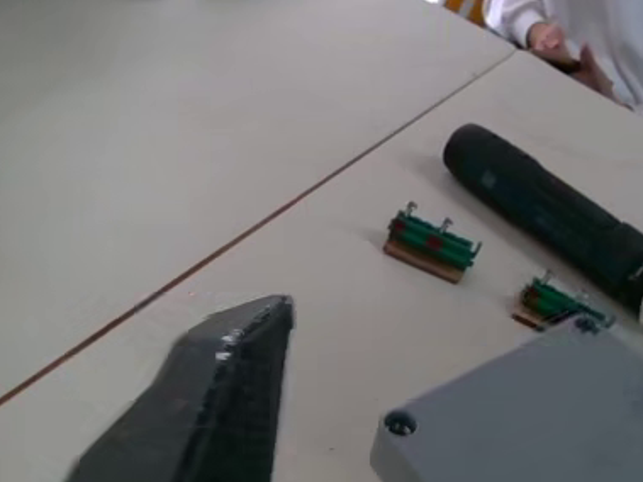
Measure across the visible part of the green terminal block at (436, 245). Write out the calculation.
True size: about 4.6 cm
Edge pixels: (390, 223), (471, 262)
Size in pixels = sqrt((471 - 390)^2 + (262 - 223)^2) = 90 px
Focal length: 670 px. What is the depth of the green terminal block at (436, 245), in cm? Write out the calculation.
Depth = focal length * true size / size in pixels = 670 * 4.6 / 90 = 34.2 cm
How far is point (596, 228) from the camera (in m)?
0.379
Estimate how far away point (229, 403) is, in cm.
7.2
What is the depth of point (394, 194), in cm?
38.6
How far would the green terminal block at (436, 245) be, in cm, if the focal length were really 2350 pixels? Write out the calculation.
Depth = focal length * true size / size in pixels = 2350 * 4.6 / 90 = 120.1 cm
